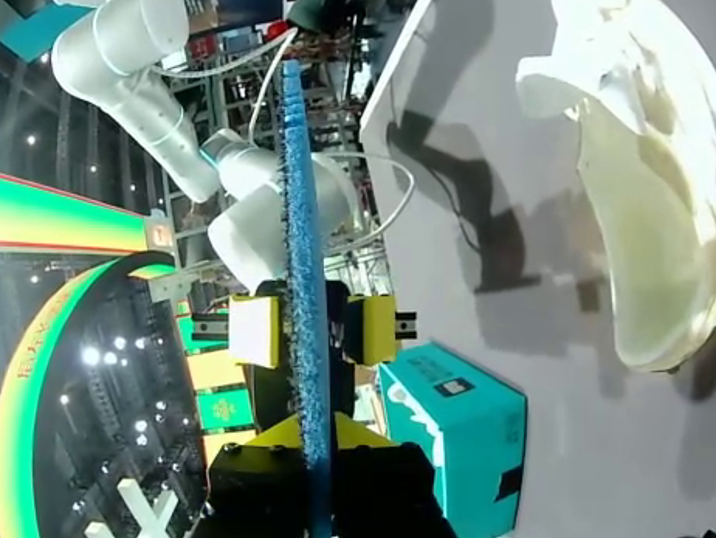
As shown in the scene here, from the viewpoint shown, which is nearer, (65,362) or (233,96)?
(233,96)

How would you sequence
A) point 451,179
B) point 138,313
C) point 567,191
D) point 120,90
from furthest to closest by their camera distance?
point 138,313 → point 451,179 → point 120,90 → point 567,191

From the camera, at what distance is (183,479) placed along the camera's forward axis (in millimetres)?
4830

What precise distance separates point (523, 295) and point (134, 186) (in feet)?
23.179

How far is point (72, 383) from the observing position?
3.132 metres

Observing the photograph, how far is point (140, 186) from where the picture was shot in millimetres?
5459

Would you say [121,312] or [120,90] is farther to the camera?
[121,312]

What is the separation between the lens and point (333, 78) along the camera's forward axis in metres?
2.682

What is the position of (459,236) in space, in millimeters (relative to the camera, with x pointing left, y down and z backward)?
(-171, -56, -535)

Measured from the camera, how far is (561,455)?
1.029ft

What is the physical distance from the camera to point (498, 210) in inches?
16.17

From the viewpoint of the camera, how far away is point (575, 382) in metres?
0.297

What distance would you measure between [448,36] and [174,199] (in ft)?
8.648

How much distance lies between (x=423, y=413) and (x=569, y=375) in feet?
0.712

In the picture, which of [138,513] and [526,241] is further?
[138,513]

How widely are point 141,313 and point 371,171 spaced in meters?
5.944

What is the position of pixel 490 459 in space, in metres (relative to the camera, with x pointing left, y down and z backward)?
(-0.196, 0.268, -0.386)

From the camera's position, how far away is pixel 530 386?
0.386m

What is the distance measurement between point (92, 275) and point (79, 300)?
0.429 m

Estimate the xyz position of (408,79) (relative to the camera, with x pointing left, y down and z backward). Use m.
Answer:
(-0.103, -0.373, -0.565)

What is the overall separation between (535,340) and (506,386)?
4.57 inches

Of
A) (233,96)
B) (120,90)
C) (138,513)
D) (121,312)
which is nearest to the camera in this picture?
(120,90)

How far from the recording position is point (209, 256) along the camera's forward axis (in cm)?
247.6
